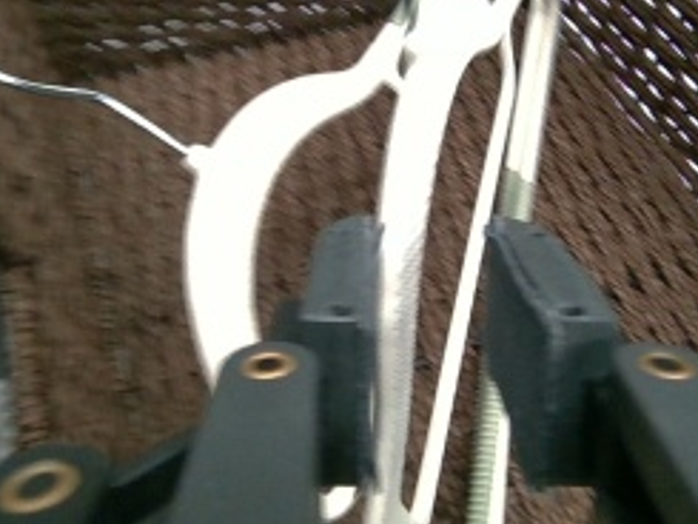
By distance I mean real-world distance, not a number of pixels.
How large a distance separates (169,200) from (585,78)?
0.685 ft

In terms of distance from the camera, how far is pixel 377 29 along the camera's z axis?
31.2 centimetres

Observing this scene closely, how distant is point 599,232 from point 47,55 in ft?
0.808

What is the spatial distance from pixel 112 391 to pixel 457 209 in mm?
151

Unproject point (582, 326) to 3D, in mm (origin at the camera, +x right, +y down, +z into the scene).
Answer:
(29, 8, 75)

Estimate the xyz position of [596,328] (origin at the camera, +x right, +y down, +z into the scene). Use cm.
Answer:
(3.0, 0.8, 7.5)

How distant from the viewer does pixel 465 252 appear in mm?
254

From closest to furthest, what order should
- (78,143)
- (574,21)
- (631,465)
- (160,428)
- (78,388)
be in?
(631,465)
(78,388)
(160,428)
(78,143)
(574,21)

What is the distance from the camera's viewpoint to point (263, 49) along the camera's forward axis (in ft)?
0.987

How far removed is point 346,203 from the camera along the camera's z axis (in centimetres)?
26.1

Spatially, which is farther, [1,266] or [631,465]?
[1,266]

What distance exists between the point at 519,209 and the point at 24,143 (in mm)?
186

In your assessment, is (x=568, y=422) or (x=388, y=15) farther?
(x=388, y=15)

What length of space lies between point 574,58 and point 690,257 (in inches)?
4.74

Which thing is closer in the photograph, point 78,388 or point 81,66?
point 78,388

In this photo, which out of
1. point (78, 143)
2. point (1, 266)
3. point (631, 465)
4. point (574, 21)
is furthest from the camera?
point (574, 21)

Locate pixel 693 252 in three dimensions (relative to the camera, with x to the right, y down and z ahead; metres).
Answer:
(0.145, -0.004, 0.254)

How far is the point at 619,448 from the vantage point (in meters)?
0.071

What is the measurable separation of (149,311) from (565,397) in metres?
0.187

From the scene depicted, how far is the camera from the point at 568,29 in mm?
313

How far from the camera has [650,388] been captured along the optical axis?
0.066m

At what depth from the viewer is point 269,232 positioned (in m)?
0.253

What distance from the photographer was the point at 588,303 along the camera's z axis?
78mm
